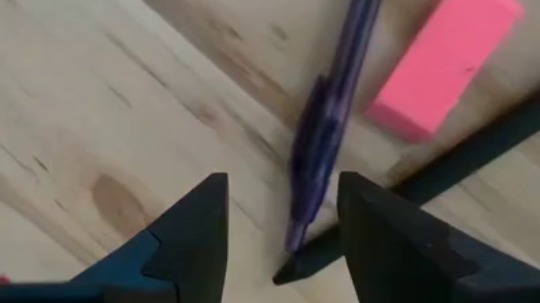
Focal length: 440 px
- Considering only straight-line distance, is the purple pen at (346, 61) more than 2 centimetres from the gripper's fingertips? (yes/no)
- yes
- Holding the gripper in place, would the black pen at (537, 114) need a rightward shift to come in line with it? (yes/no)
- no
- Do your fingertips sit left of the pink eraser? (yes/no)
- yes
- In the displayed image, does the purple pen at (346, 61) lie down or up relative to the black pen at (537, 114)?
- up
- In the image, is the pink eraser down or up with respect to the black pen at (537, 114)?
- up
